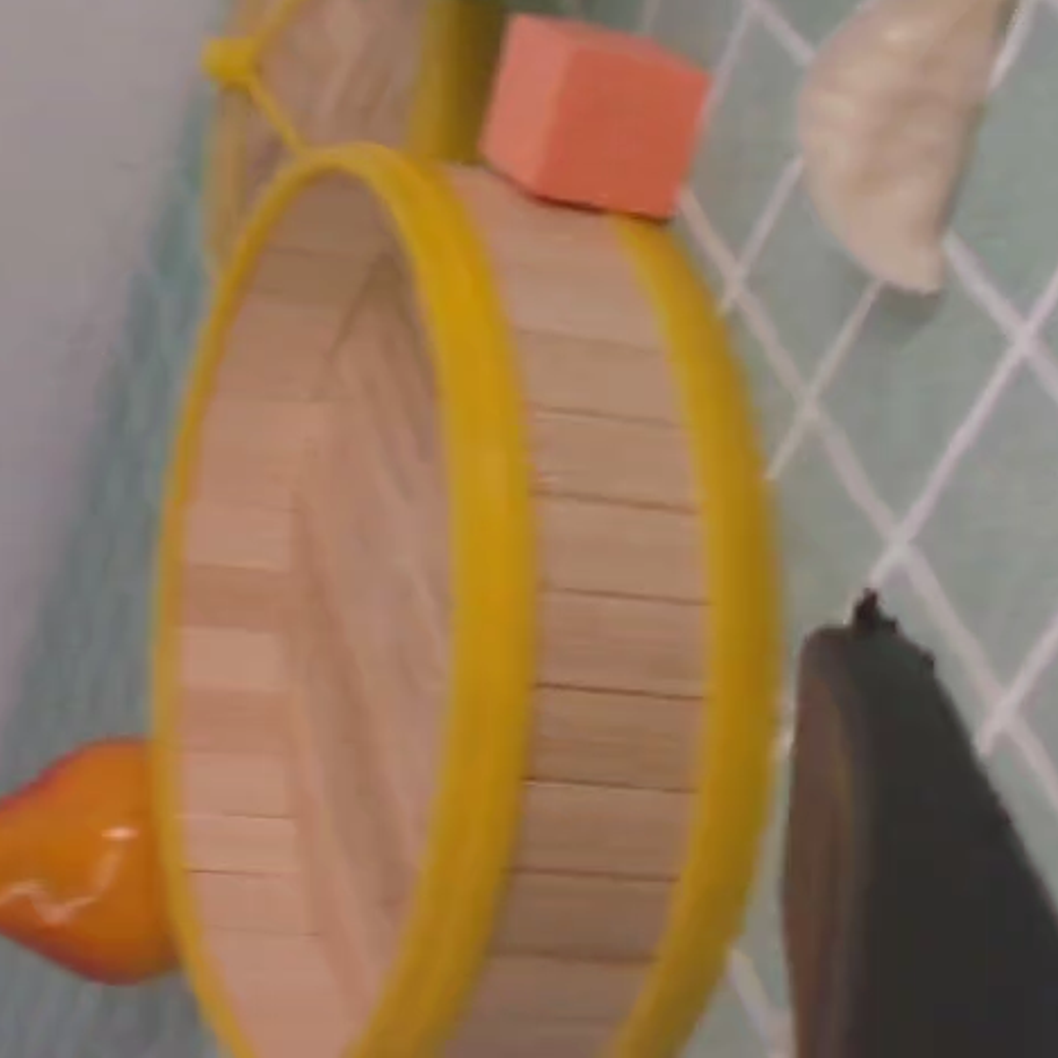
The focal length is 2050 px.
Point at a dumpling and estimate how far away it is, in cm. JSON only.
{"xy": [894, 89], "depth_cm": 35.8}
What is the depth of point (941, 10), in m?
0.354
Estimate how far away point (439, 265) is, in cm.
42.1
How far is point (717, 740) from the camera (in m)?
0.397
